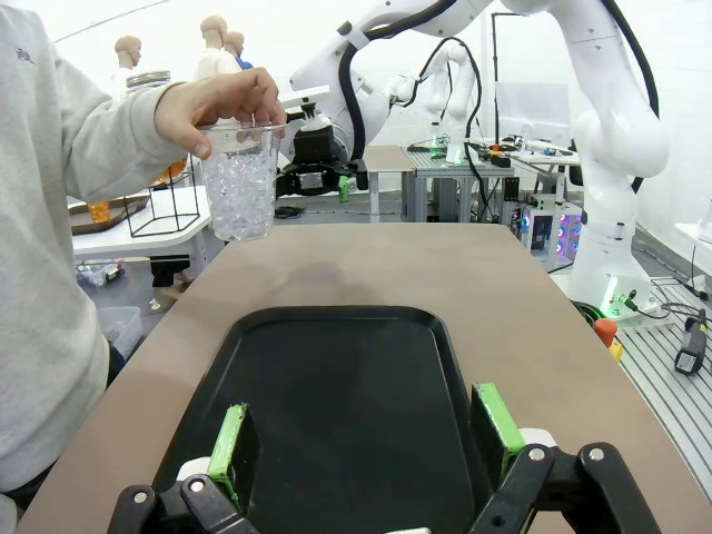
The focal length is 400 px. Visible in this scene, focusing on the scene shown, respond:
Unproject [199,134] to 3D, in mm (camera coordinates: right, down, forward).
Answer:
(-157, -147, 341)

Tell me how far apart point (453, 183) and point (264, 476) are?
262.7cm

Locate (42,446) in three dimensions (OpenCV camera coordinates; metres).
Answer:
(-0.376, 0.185, 0.334)

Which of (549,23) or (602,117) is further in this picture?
(549,23)

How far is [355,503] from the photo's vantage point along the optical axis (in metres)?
0.279

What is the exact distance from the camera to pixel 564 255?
8.567 ft

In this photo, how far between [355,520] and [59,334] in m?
0.392

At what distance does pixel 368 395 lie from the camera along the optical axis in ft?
1.280

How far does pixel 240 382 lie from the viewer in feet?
1.339

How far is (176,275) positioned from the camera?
2.479 m

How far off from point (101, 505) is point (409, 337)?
378mm

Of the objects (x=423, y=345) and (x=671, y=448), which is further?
(x=423, y=345)

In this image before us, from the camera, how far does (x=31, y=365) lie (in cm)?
32.8

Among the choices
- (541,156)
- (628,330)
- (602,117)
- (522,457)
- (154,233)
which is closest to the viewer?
(522,457)

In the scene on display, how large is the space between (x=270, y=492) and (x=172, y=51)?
442.7 cm

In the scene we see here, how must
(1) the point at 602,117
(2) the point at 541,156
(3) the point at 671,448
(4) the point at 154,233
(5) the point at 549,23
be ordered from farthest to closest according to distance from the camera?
(5) the point at 549,23
(2) the point at 541,156
(4) the point at 154,233
(1) the point at 602,117
(3) the point at 671,448

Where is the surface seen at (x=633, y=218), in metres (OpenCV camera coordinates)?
(0.515, -0.133, 0.643)

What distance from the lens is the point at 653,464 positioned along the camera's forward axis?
0.907 feet

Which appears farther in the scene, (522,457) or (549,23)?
(549,23)

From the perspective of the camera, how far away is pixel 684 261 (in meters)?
2.575

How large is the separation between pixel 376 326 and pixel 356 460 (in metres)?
0.208

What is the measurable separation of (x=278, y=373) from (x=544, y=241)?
2.526m

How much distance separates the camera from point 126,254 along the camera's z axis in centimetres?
83.0
